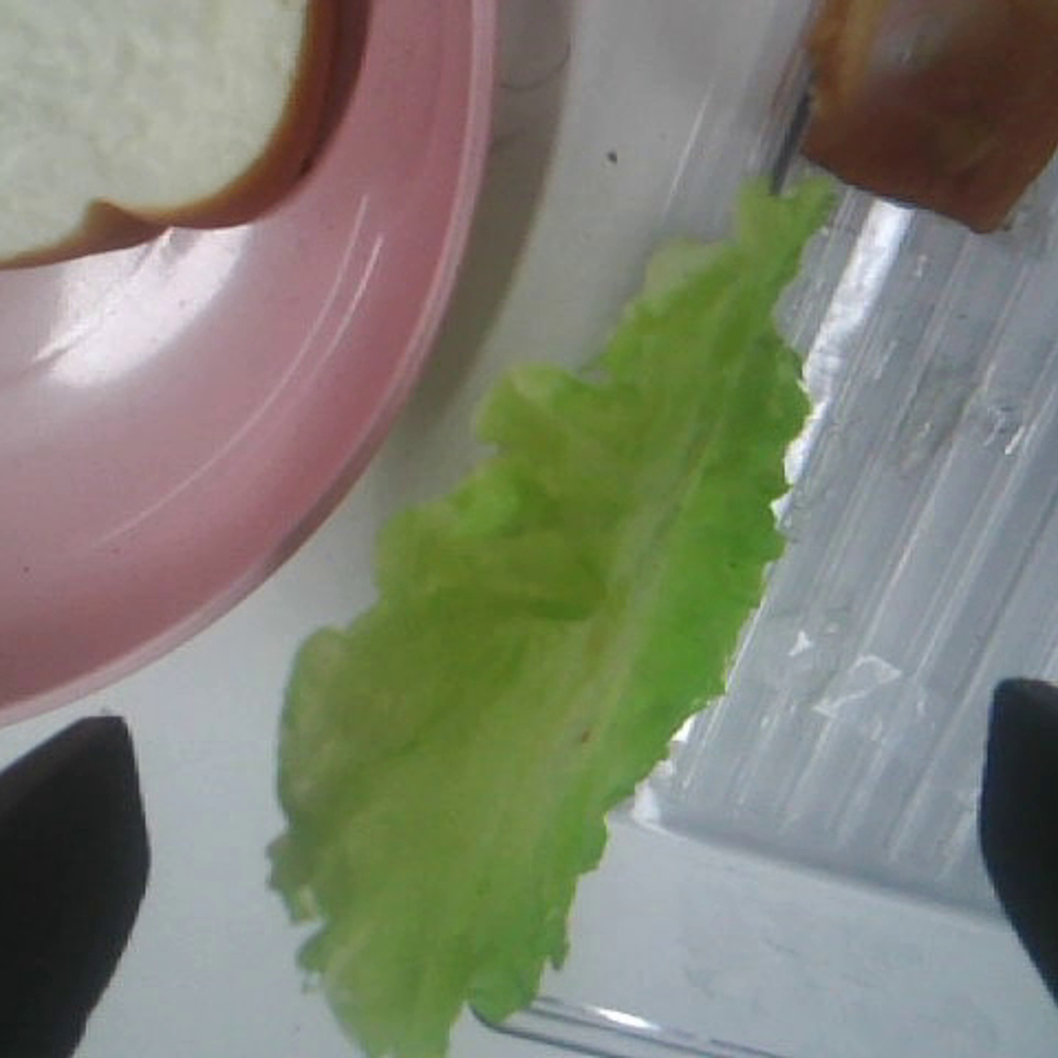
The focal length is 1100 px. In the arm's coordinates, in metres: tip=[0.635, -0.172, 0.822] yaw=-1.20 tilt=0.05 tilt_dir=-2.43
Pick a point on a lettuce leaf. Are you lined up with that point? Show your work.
Lettuce leaf: pixel (547, 664)
Spot straight below the gripper: (545, 733)
Gap right in the picture ≈ -0.001 m
Gap up in the picture ≈ 0.009 m
Picture right, in the arm's axes = (cos(yaw), sin(yaw)) = (cos(-1.20), sin(-1.20)) = (0.362, -0.932)
Picture up, in the arm's axes = (-sin(yaw), cos(yaw)) = (0.932, 0.362)
Move = gap right × picture right + gap up × picture up = -0.001 × (0.362, -0.932) + 0.009 × (0.932, 0.362) = (0.008, 0.004) m
Target = tip + move = (0.635, -0.172) + (0.008, 0.004) = (0.643, -0.168) m
Distance to move = √(0.008² + 0.004²) = 0.009 m
Lined up (within 0.02 m)? 0.009 < 0.02, so yes
